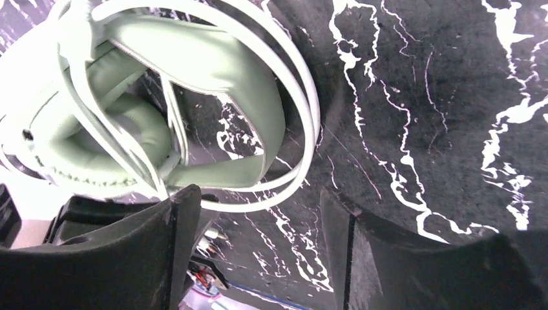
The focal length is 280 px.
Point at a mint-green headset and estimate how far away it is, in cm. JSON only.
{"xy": [107, 41], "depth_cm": 15.1}
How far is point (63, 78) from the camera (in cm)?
14.8
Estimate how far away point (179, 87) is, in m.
0.23
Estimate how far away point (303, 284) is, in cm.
34.1
